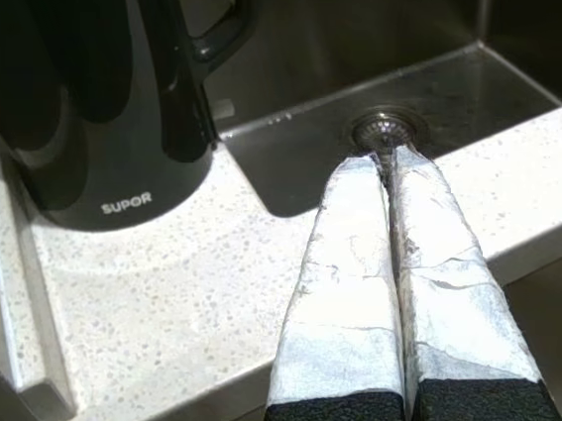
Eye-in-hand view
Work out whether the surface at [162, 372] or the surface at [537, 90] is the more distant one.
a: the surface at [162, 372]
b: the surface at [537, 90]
b
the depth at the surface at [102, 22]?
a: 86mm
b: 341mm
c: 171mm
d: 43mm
b
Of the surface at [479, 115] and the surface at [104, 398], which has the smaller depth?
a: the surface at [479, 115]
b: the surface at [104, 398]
b
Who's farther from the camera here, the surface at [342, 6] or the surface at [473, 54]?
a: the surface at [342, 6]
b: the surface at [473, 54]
b
